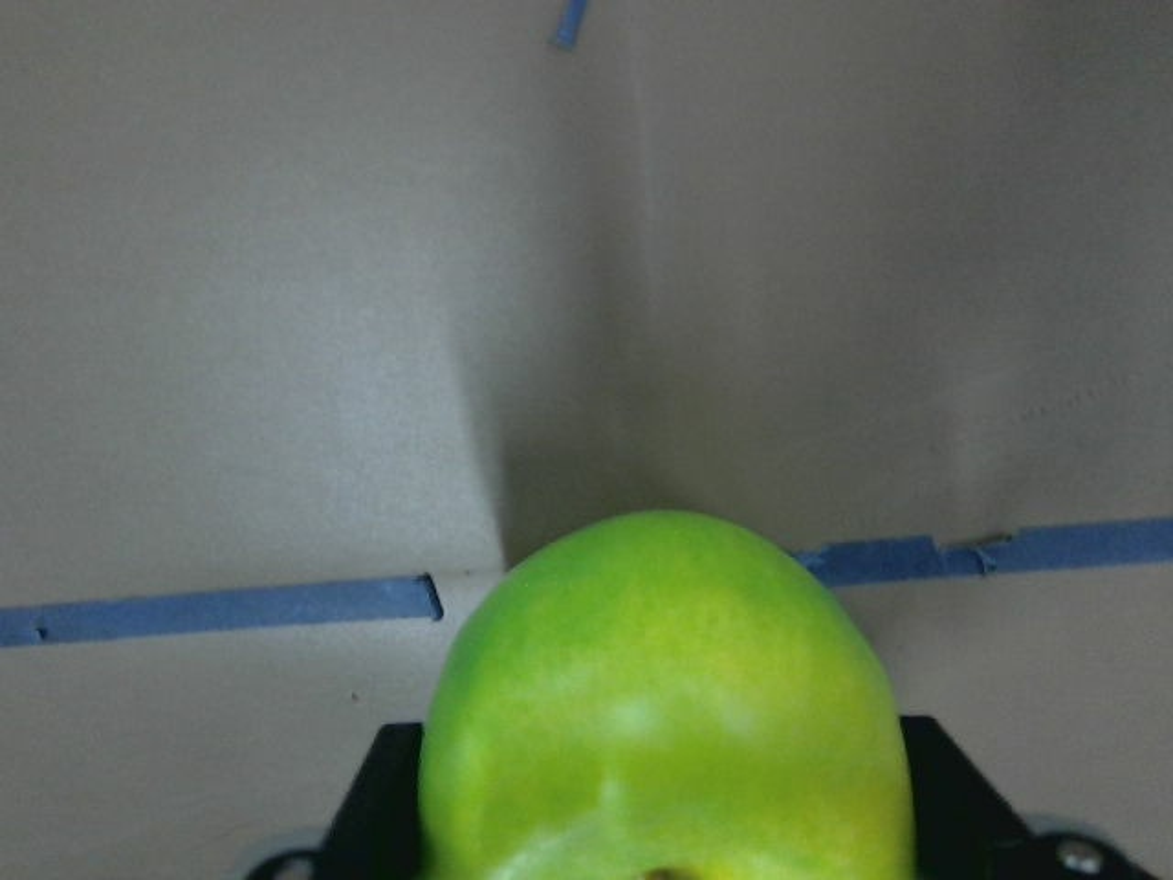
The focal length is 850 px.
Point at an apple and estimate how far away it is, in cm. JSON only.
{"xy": [662, 706], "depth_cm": 11.9}
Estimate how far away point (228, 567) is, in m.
0.18
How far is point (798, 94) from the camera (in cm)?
14.0
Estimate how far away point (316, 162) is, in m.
0.15
